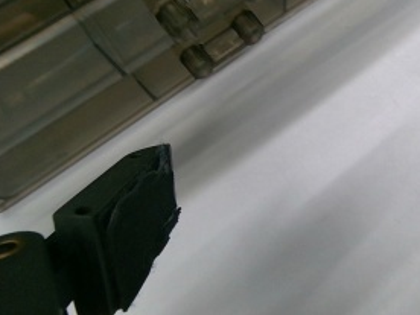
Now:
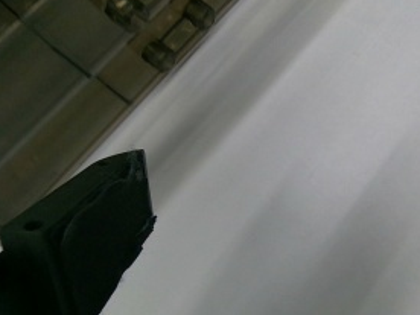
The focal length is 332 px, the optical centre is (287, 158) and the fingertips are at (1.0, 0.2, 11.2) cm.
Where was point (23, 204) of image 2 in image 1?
[26, 178]
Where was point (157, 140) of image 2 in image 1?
[179, 137]
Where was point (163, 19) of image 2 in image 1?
[212, 27]
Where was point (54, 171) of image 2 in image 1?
[64, 152]
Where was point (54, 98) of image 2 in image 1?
[82, 87]
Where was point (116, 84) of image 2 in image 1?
[147, 80]
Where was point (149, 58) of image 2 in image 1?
[187, 62]
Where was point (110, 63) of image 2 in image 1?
[147, 63]
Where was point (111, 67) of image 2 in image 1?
[147, 67]
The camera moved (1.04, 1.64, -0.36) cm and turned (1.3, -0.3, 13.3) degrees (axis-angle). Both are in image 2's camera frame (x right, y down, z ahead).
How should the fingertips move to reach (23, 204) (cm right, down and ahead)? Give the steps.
Same point in image 1: (26, 178)
Lens distortion: small
With the camera's turn undone = (26, 178) rotated by (-1.3, 0.3, -13.3) degrees = (40, 245)
Disparity in y = 245 - 204 = 41 px
Pixels from centre = 245 - 158 = 87 px
Depth = (focal length · move down - pixels from centre · move ahead) / disparity = (332 · 1.64 - 87 · (-0.36)) / 41 = (544.48 - (-31.32)) / 41 = 575.8 / 41 = 14.0 cm
Right of the camera ≈ -11.3 cm
Down from the camera ≈ 2.0 cm
Offset = (right, down, depth) - fingertips = (-11.3, 2.0, 14.0) - (1.0, 0.2, 11.2) = (-12.3, 1.8, 2.8) cm
Would closing now pinch that exact spot? no
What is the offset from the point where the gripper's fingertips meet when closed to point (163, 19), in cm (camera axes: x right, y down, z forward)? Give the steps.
Same point in image 1: (212, 27)
Lens distortion: small
With the camera's turn undone = (212, 27) rotated by (-1.3, 0.3, -13.3) degrees = (187, 56)
Disparity in y = 56 - 19 = 37 px
Pixels from centre = 56 - 158 = -102 px
Depth = (focal length · move down - pixels from centre · move ahead) / disparity = (332 · 1.64 - (-102) · (-0.36)) / 37 = (544.48 - 36.72) / 37 = 507.76 / 37 = 13.7 cm
Right of the camera = (x - centre x) · depth / focal length = (163 - 287) · 13.7 / 332 = -5.1 cm
Down from the camera = (y - centre y) · depth / focal length = (19 - 158) · 13.7 / 332 = -5.7 cm
Offset = (right, down, depth) - fingertips = (-5.1, -5.7, 13.7) - (1.0, 0.2, 11.2) = (-6.1, -5.9, 2.5) cm
Would closing now pinch that exact spot? no
